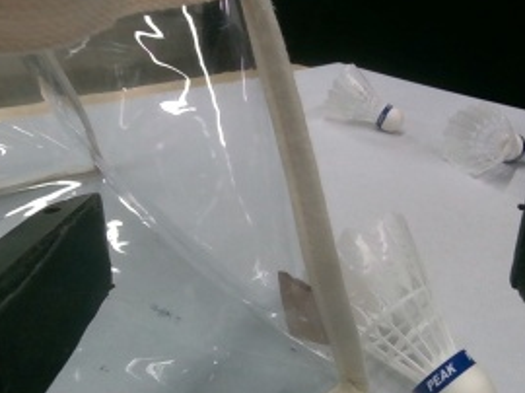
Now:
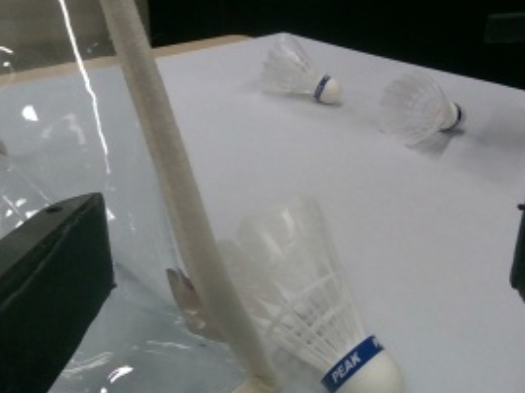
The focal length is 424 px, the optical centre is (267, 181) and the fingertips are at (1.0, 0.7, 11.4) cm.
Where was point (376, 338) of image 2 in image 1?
[467, 352]
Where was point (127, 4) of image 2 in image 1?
[276, 35]
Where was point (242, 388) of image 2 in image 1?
[334, 392]
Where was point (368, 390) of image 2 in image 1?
out of view
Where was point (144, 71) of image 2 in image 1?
[287, 92]
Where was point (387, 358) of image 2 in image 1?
[480, 372]
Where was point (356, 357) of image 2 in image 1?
[452, 367]
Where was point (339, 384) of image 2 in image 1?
out of view
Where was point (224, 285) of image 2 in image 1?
[338, 286]
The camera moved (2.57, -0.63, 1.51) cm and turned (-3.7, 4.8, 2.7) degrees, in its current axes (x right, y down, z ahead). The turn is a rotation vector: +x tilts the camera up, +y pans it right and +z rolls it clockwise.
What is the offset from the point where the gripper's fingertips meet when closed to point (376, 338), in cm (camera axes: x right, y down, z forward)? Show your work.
Match in image 1: (467, 352)
Lens distortion: small
Corrected for the turn = (467, 352) rotated by (3.7, -4.8, -2.7) degrees = (428, 307)
Shift in x = 428 - 376 = 52 px
Pixels from centre = 428 - 267 = 161 px
Depth = (focal length * move right - pixels from centre * move ahead) / shift = (424 * 2.57 - 161 * 1.51) / 52 = (1089.68 - 243.11) / 52 = 846.57 / 52 = 16.3 cm
Right of the camera = (x - centre x) * depth / focal length = (376 - 267) * 16.3 / 424 = 4.2 cm
Down from the camera = (y - centre y) * depth / focal length = (338 - 181) * 16.3 / 424 = 6.0 cm
From the fingertips = (right, down, depth) - fingertips = (4.2, 6.0, 16.3) - (1.0, 0.7, 11.4) = (3.2, 5.3, 4.9) cm
Between the fingers? no
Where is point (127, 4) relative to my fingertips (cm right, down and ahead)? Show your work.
Match in image 1: (276, 35)
Lens distortion: small
Corrected for the turn = (276, 35) rotated by (3.7, -4.8, -2.7) degrees = (232, 4)
Shift in x = 232 - 127 = 105 px
Pixels from centre = 232 - 267 = -35 px
Depth = (focal length * move right - pixels from centre * move ahead) / shift = (424 * 2.57 - (-35) * 1.51) / 105 = (1089.68 - (-52.85)) / 105 = 1142.53 / 105 = 10.9 cm
Right of the camera = (x - centre x) * depth / focal length = (127 - 267) * 10.9 / 424 = -3.6 cm
Down from the camera = (y - centre y) * depth / focal length = (4 - 181) * 10.9 / 424 = -4.6 cm
From the fingertips = (right, down, depth) - fingertips = (-3.6, -4.6, 10.9) - (1.0, 0.7, 11.4) = (-4.6, -5.3, -0.5) cm
Between the fingers? no
